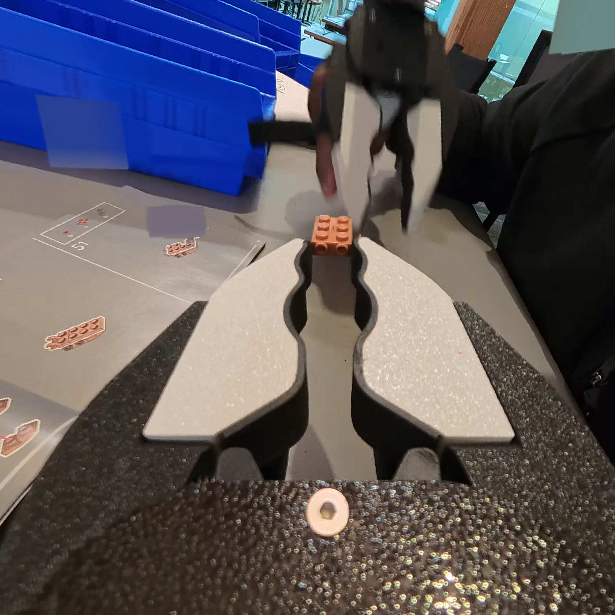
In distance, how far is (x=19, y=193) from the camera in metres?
0.260

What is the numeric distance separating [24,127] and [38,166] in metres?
0.036

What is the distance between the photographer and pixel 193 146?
297 millimetres

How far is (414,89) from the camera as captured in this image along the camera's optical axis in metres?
0.225

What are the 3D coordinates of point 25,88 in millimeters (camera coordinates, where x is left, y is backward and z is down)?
(210, -265, -167)

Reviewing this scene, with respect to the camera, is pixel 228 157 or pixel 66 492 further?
pixel 228 157

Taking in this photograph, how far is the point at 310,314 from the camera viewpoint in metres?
0.252

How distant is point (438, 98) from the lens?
0.229 metres

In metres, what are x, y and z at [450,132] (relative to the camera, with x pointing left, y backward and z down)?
(-0.104, -0.234, -0.128)

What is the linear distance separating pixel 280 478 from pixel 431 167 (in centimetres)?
21.3

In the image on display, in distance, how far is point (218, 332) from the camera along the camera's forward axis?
87 mm

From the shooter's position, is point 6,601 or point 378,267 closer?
point 6,601

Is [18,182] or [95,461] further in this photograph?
[18,182]

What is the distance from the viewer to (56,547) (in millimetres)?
55

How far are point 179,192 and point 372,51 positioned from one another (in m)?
0.197

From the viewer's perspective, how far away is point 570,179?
29.0 centimetres

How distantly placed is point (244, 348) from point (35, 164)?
315 millimetres

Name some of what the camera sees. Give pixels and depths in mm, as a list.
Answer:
- brown-orange two-by-two brick [333, 234]: 140 mm
- printed instruction sheet [49, 284]: 210 mm
- grey table [449, 261]: 360 mm
